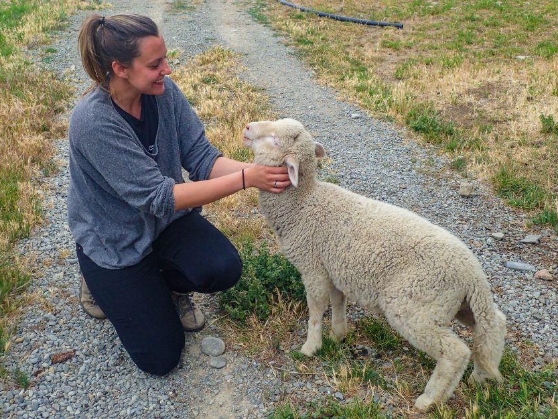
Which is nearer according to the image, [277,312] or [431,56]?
[277,312]

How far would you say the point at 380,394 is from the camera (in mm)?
3447

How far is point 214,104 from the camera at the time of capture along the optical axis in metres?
8.57

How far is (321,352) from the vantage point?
151 inches

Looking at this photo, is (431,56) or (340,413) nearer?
(340,413)

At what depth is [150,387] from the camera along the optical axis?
3.61 m

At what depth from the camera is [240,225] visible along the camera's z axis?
5.41 metres

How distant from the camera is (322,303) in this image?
3759 mm

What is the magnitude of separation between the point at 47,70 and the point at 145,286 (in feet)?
28.2

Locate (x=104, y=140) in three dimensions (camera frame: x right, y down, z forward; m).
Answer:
(-1.14, -0.45, 3.32)

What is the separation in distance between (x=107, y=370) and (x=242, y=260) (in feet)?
4.92

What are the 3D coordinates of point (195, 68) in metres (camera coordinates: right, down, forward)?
(-1.76, -2.98, 10.77)

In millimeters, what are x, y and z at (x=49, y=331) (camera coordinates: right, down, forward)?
(-1843, 978, 4062)

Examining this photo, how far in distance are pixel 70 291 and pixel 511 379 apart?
364 centimetres

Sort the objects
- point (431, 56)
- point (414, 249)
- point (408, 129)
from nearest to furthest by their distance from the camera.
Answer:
point (414, 249)
point (408, 129)
point (431, 56)

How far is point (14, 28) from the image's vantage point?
551 inches

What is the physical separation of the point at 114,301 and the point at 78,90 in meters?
7.22

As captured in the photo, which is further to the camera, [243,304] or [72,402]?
[243,304]

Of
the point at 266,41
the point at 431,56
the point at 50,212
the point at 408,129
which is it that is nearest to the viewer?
the point at 50,212

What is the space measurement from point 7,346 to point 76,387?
26.0 inches

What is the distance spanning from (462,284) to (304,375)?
1317 millimetres

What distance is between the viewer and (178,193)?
11.2 feet

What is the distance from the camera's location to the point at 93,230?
3.67 meters
